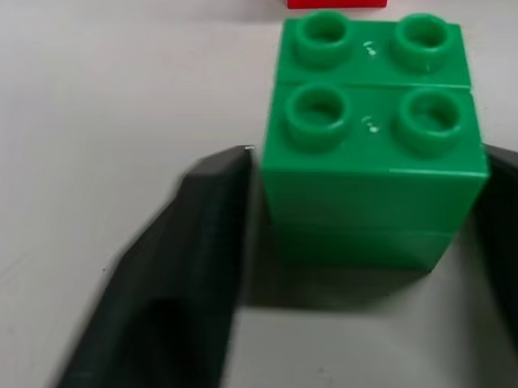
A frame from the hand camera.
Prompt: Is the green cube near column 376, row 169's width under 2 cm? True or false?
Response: false

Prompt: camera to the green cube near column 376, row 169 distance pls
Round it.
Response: 0.07 m

